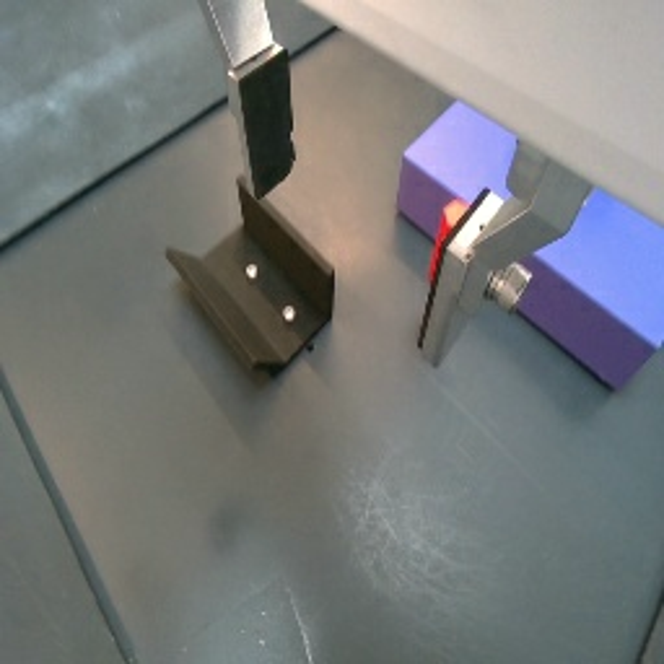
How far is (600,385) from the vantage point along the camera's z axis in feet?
1.08

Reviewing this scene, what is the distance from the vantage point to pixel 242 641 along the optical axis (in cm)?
25.3

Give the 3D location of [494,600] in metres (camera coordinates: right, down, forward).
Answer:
(0.111, 0.132, 0.263)

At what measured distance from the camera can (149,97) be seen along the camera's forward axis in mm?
452

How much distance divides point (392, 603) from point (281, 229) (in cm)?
22.8

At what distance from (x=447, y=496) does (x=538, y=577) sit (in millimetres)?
68

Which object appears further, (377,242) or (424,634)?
(377,242)

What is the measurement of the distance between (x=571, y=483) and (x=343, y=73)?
0.43 meters

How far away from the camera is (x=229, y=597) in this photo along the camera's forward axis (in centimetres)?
26.4

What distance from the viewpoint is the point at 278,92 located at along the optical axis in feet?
0.52

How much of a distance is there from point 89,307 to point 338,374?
230 millimetres

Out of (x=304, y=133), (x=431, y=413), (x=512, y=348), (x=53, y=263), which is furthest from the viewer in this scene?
(x=304, y=133)

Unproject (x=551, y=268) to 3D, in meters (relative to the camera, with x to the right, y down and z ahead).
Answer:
(0.178, -0.037, 0.315)

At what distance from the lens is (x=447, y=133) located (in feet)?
1.26

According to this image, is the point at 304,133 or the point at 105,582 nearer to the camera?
the point at 105,582

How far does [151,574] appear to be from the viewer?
26.9cm

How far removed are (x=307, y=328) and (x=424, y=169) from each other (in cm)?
15.1

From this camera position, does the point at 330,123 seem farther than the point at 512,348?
Yes

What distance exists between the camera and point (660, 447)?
308 mm

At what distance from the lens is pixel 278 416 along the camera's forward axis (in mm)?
318

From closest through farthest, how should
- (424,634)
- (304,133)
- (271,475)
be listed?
1. (424,634)
2. (271,475)
3. (304,133)

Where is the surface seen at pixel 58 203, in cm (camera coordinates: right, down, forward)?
(-27.5, -9.9, 41.4)

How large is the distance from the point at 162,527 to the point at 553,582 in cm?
26.8
